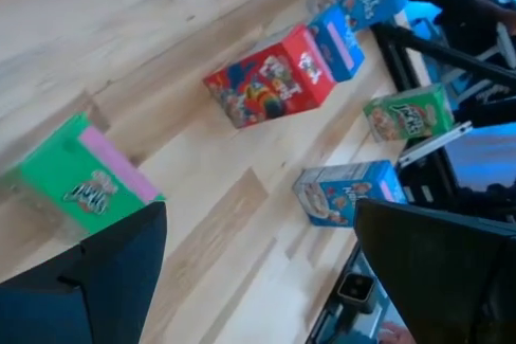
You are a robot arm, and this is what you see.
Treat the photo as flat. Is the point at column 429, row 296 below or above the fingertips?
below

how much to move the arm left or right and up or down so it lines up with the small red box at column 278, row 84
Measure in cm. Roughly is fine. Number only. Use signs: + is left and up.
-4, +1

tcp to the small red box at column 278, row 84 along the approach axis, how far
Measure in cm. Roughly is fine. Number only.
24

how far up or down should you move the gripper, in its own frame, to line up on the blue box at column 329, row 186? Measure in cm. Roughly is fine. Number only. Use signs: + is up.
-13

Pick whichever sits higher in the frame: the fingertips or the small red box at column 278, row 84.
the small red box at column 278, row 84

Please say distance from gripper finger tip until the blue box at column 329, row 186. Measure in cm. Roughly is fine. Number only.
35

